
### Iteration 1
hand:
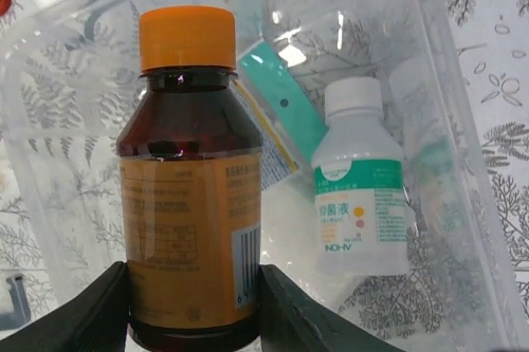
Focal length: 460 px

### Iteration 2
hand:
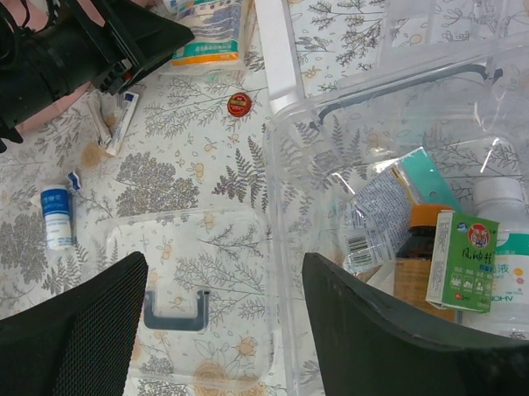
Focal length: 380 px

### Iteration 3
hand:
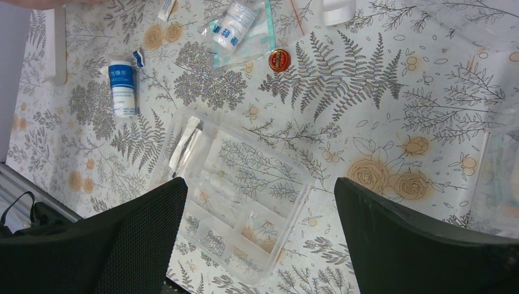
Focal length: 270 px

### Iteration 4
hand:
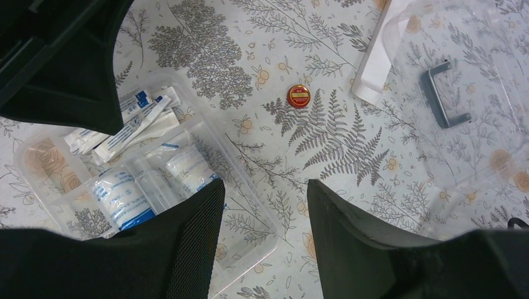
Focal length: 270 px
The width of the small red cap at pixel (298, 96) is 0.026 meters.
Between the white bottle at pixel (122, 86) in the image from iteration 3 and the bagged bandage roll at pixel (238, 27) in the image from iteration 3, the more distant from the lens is the white bottle.
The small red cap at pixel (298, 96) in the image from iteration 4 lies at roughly 0.298 meters from the camera.
